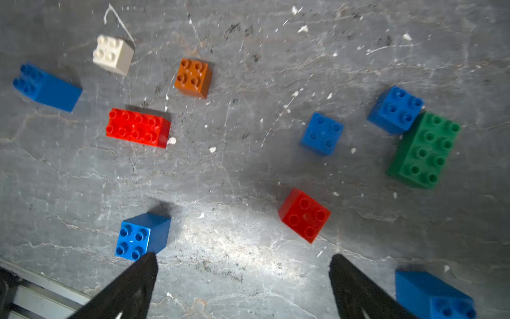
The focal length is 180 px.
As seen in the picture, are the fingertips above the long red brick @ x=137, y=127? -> no
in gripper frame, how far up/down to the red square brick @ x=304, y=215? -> down 2.3 cm
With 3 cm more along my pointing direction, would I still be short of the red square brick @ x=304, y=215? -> yes
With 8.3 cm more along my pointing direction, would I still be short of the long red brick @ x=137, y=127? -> yes
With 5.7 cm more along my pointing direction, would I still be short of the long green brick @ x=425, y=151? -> yes
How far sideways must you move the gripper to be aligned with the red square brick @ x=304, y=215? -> right 5.0 cm
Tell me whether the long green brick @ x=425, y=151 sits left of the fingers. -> no
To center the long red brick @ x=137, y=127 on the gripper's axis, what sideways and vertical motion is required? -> left 12.2 cm and up 2.8 cm
